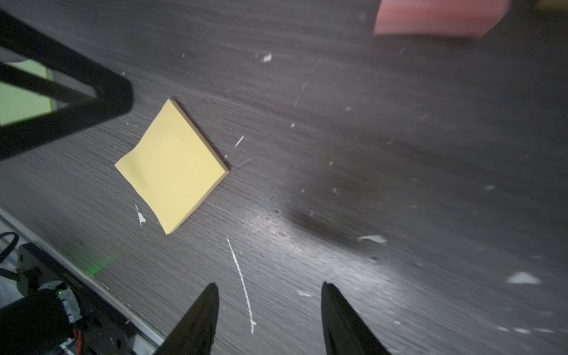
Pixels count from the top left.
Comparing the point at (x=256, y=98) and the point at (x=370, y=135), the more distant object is the point at (x=256, y=98).
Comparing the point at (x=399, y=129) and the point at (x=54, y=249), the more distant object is the point at (x=54, y=249).
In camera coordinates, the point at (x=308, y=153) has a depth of 136 millimeters.
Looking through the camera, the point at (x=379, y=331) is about 134 millimeters away.
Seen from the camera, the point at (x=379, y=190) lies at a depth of 124 millimeters.
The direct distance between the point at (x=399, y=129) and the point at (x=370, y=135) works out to 16 millimeters.
